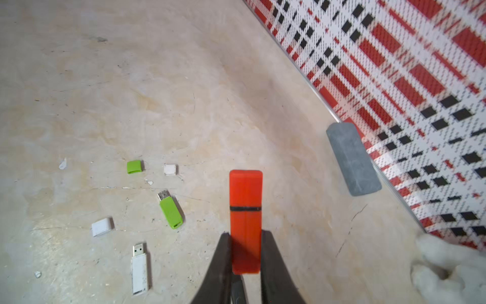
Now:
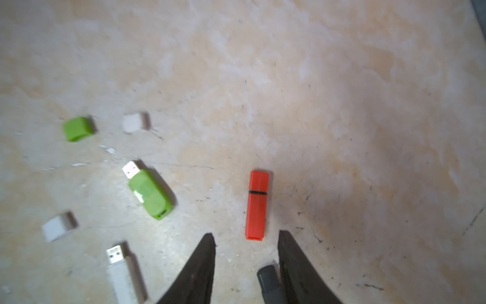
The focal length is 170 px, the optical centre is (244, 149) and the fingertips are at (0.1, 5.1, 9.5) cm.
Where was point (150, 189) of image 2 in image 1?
[172, 208]
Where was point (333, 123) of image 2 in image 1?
[274, 188]
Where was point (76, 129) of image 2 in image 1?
[135, 167]
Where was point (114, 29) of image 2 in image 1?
[169, 119]
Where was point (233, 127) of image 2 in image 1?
[224, 181]
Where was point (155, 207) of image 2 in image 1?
[173, 221]
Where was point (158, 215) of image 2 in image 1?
[174, 226]
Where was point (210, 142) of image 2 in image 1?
[210, 187]
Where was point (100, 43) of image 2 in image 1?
[158, 124]
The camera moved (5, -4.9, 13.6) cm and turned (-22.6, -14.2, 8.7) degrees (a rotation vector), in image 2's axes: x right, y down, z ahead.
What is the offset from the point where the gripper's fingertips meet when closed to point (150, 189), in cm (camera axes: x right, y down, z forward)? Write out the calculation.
In image 1: (172, 208)
Lens distortion: small
Corrected for the turn = (172, 208) rotated by (22.6, 14.2, -8.7) degrees = (224, 143)
Shift in x = 224 - 150 = 74 px
Pixels from centre = 224 - 244 = -20 px
Depth = (focal length * move right - pixels from centre * move ahead) / shift = (170 * 5 - (-20) * 13.6) / 74 = (850 - (-272)) / 74 = 1122 / 74 = 15.2 cm
Right of the camera ~ -8.5 cm
Down from the camera ~ 3.3 cm
Offset = (right, down, depth) - fingertips = (-8.5, 3.3, 15.2) - (0.1, 5.1, 9.5) = (-8.6, -1.8, 5.7) cm
Between the fingers? no
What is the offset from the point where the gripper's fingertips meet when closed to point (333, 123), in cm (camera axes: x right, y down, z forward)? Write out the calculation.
In image 1: (274, 188)
Lens distortion: small
Corrected for the turn = (274, 188) rotated by (22.6, 14.2, -8.7) degrees = (321, 111)
Shift in x = 321 - 333 = -12 px
Pixels from centre = 321 - 244 = 77 px
Depth = (focal length * move right - pixels from centre * move ahead) / shift = (170 * 5 - 77 * 13.6) / (-12) = (850 - 1047.2) / (-12) = -197.2 / (-12) = 16.4 cm
Right of the camera ~ 8.5 cm
Down from the camera ~ -2.4 cm
Offset = (right, down, depth) - fingertips = (8.5, -2.4, 16.4) - (0.1, 5.1, 9.5) = (8.4, -7.5, 6.9) cm
Between the fingers? no
